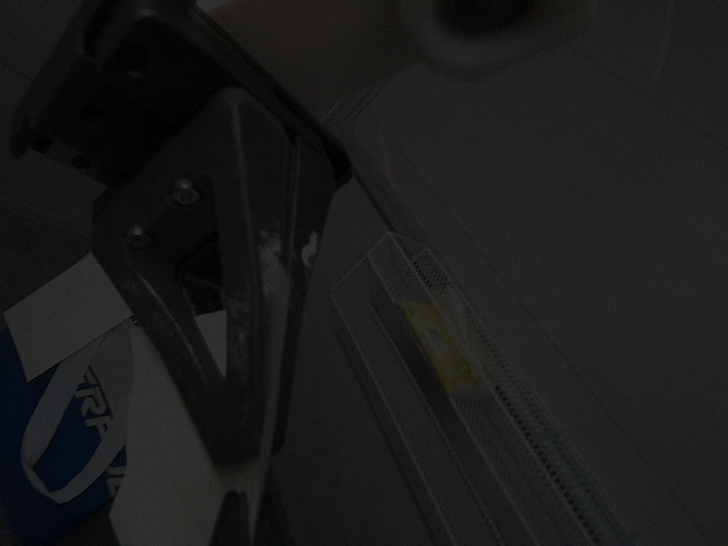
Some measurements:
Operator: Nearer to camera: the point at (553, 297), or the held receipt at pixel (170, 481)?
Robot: the held receipt at pixel (170, 481)
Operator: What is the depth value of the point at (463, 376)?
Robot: 540 millimeters
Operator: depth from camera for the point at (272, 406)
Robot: 89 millimeters
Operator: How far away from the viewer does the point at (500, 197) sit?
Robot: 696 millimeters
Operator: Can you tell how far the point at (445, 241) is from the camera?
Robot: 725 millimeters
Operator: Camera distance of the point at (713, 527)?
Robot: 520 millimeters
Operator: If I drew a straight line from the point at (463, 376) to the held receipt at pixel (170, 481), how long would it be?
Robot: 477 millimeters
